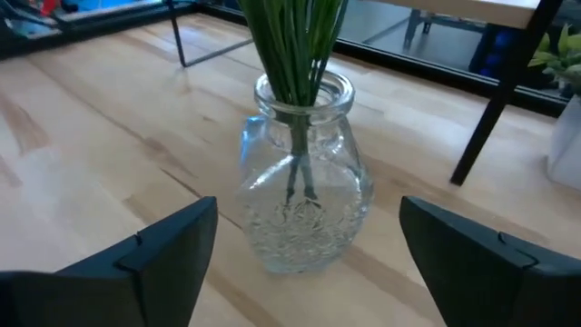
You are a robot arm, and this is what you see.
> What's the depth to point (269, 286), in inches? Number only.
7.5
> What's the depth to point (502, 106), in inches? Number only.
8.3
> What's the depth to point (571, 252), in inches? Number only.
8.5
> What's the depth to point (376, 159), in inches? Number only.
11.5
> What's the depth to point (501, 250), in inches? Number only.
2.6
